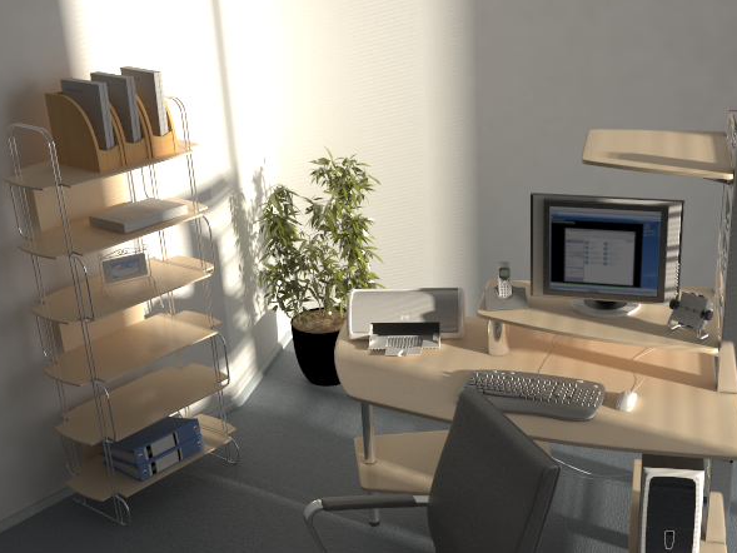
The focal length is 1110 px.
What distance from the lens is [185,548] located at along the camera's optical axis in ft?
13.9

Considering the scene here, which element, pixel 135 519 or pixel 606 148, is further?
pixel 135 519

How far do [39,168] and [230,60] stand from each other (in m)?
1.29

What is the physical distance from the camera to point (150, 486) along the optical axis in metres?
4.68

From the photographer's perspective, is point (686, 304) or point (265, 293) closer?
point (686, 304)

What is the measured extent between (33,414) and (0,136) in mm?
1091

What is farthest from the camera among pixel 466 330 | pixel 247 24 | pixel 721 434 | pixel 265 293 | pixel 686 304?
pixel 265 293

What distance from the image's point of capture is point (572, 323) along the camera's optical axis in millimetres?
3786

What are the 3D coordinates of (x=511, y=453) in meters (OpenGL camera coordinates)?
(0.36, -0.44, -2.75)

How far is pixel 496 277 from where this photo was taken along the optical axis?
18.5 ft

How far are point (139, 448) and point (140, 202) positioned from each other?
967 millimetres

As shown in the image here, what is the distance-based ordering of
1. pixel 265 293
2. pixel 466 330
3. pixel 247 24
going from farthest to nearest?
1. pixel 265 293
2. pixel 247 24
3. pixel 466 330

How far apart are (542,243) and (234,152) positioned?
1.90m

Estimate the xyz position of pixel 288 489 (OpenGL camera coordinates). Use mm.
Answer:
(-329, -880, -4572)

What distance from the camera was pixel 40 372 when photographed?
4464mm

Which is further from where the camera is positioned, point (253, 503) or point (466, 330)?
point (253, 503)

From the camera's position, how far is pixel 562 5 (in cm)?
509

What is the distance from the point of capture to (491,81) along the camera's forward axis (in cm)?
529

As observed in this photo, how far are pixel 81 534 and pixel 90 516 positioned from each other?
0.43 ft

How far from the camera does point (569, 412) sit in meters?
3.48

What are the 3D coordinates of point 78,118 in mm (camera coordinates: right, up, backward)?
(-1010, 549, -4030)

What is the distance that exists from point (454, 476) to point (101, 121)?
6.29ft

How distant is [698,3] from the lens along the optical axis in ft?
16.2
